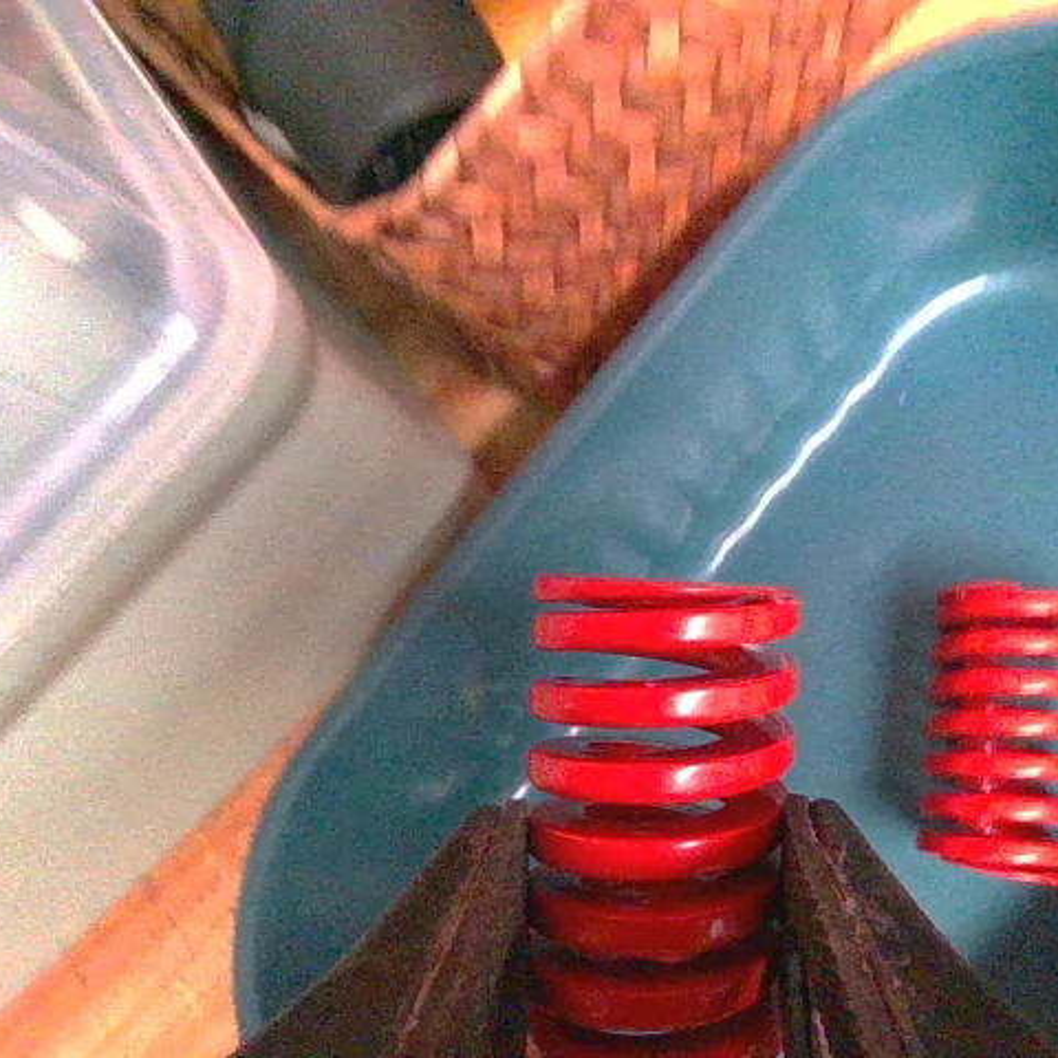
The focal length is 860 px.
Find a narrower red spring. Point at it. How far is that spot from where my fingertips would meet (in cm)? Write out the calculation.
Where the fingertips would meet: pixel (656, 841), depth ~ 9.5 cm
Narrower red spring: pixel (999, 810), depth ~ 15.6 cm
Ahead = object depth - fingertip depth = 15.6 - 9.5 = 6.1 cm
Right of the fingertips ~ 6.3 cm
Down from the fingertips ~ 1.6 cm
Total distance = sqrt(ahead**2 + right**2 + down**2) = sqrt(6.1**2 + 6.3**2 + 1.6**2) = 8.9 cm
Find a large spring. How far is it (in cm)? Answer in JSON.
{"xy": [651, 898], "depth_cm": 8.0}
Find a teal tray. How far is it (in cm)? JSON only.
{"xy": [1015, 331], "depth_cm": 19.9}
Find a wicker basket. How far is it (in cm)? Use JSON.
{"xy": [618, 142], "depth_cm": 19.0}
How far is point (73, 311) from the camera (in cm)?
13.1
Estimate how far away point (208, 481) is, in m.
0.148
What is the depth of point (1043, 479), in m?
0.188
